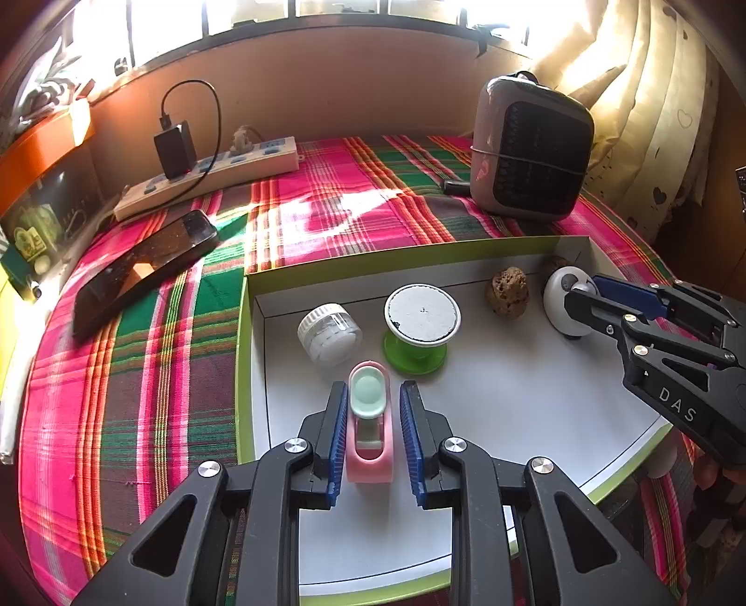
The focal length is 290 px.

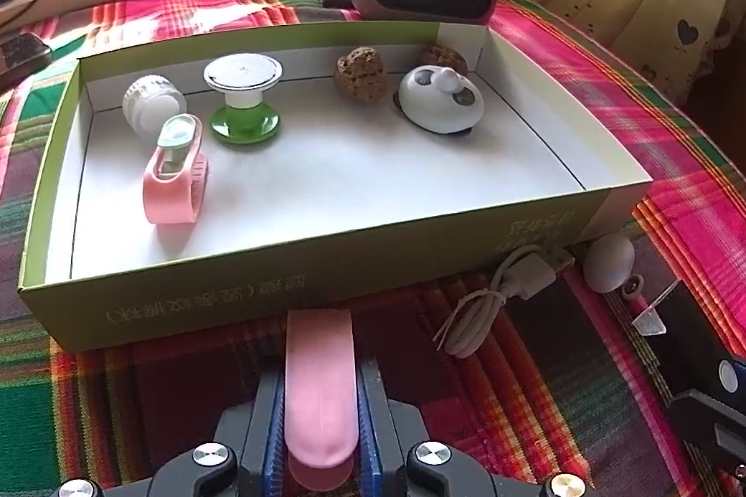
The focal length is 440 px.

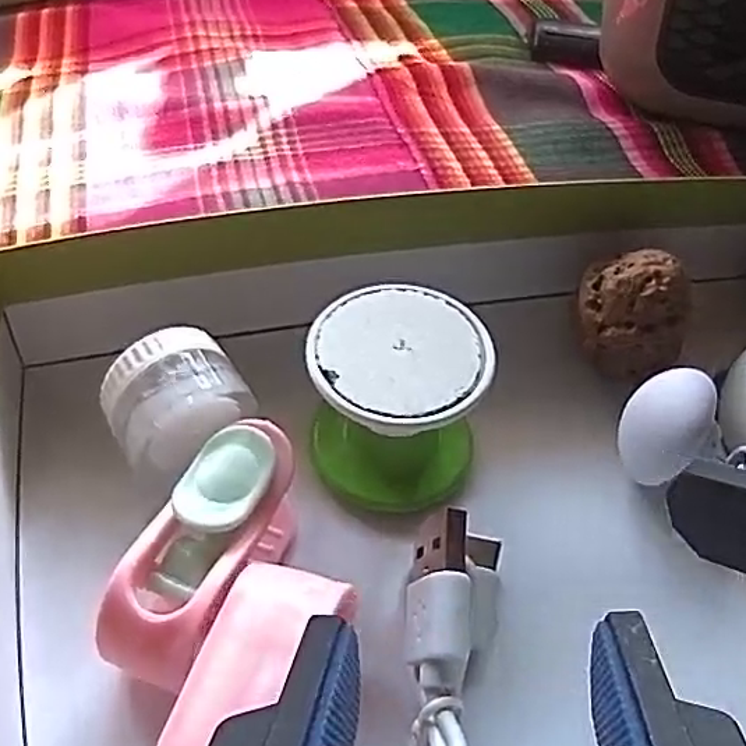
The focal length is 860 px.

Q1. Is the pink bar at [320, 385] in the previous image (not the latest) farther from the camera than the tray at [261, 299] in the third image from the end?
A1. No

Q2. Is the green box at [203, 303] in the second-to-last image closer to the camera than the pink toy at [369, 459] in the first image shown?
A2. No

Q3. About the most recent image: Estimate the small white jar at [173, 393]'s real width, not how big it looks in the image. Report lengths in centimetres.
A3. 2.7 centimeters

